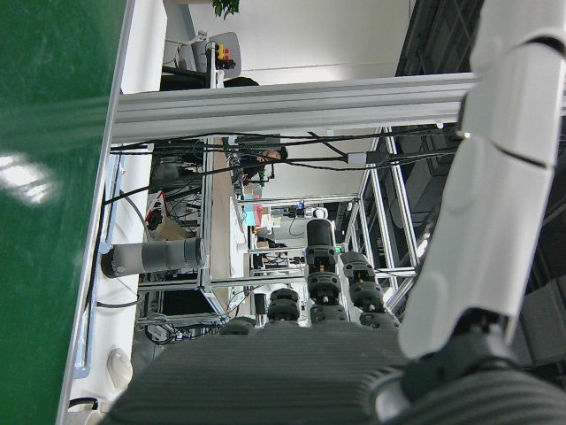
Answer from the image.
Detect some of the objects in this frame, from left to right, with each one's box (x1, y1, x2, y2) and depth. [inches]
green board: [0, 0, 126, 424]; 10.5 in
gray cylinder: [101, 238, 206, 278]; 37.3 in
aluminum profile frame: [112, 73, 477, 143]; 20.5 in

